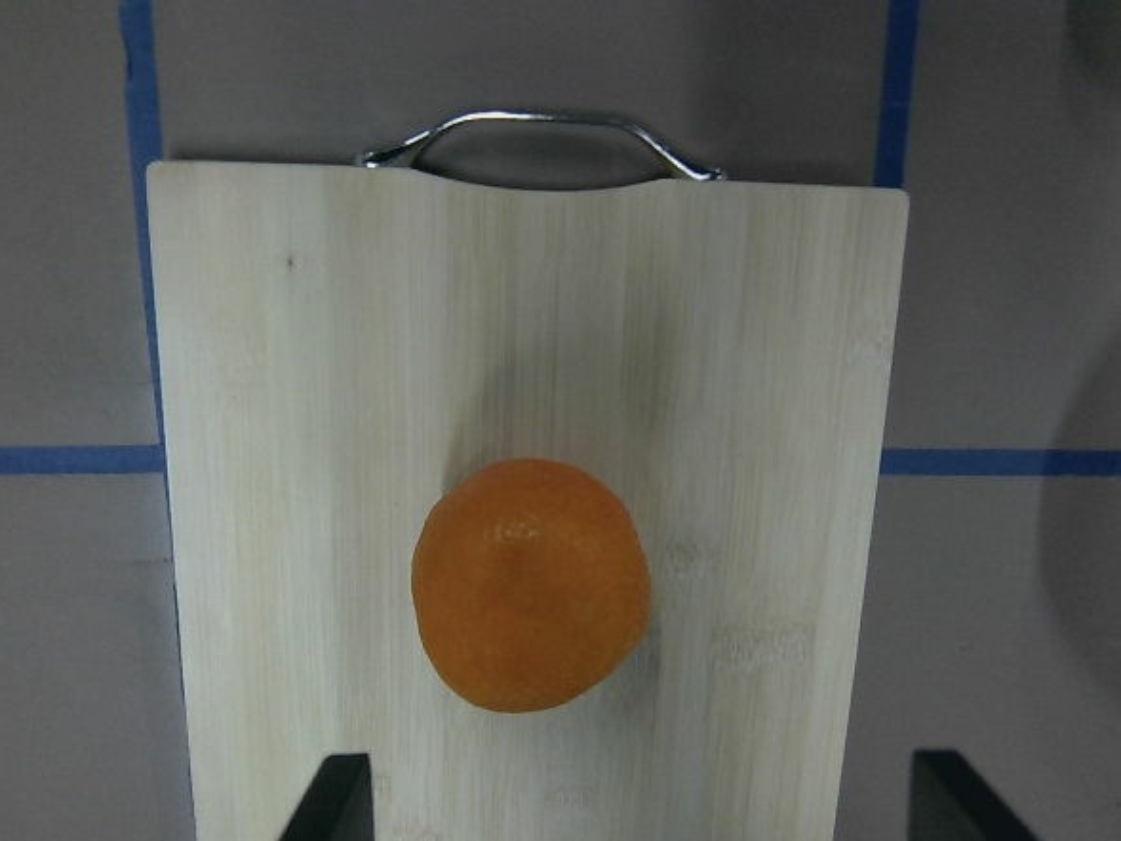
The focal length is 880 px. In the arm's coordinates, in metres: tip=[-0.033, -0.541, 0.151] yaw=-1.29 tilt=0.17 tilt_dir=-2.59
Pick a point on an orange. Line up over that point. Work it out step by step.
Orange: at (528, 562)
Going straight down, the gripper lands at: (599, 606)
Gap right in the picture ≈ -0.019 m
Gap up in the picture ≈ 0.012 m
Picture right, in the arm's axes = (cos(yaw), sin(yaw)) = (cos(-1.29), sin(-1.29)) = (0.277, -0.961)
Picture up, in the arm's axes = (-sin(yaw), cos(yaw)) = (0.961, 0.277)
Move = gap right × picture right + gap up × picture up = -0.019 × (0.277, -0.961) + 0.012 × (0.961, 0.277) = (0.006, 0.022) m
Target = tip + move = (-0.033, -0.541) + (0.006, 0.022) = (-0.027, -0.519) m
Distance to move = √(0.006² + 0.022²) = 0.023 m
Lined up already (within 0.02 m)? 0.023 ≥ 0.02, so no
